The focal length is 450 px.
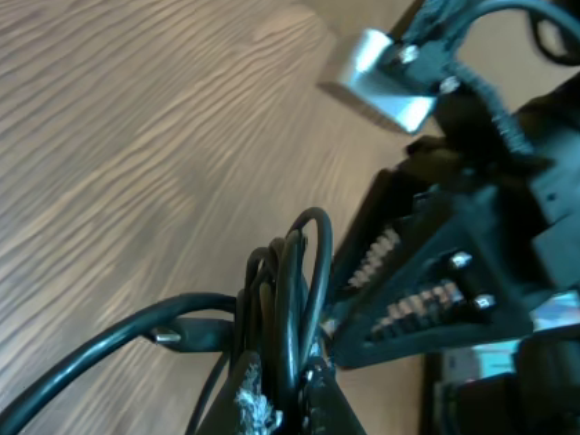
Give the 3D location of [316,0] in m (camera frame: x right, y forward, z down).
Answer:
(0.047, 0.780, -0.378)

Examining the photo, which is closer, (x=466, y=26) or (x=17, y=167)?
(x=466, y=26)

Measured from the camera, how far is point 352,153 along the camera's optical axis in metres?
0.61

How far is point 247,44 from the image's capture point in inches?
22.03

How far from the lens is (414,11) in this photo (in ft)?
0.51

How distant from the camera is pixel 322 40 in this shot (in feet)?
2.42

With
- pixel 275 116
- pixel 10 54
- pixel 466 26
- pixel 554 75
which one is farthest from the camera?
pixel 554 75

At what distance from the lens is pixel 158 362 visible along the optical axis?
28.4 centimetres

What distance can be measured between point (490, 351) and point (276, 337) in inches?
19.10

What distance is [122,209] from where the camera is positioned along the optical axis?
0.32 meters

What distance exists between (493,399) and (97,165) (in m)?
0.37

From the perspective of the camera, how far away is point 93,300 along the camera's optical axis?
27.4 cm

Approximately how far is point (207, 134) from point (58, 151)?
0.14m

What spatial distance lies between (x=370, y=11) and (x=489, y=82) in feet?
0.80

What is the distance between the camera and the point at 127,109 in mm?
369

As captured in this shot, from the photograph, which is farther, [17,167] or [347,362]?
[17,167]

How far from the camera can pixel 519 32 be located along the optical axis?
722mm

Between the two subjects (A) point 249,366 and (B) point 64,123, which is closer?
(A) point 249,366

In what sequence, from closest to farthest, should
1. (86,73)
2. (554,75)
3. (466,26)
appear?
(466,26)
(86,73)
(554,75)

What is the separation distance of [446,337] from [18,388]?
21.0 centimetres

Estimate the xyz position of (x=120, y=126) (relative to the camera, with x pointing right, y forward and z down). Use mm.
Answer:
(-134, 356, -72)

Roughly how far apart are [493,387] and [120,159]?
360mm

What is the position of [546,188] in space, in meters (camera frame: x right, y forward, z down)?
(0.087, 0.151, -0.010)
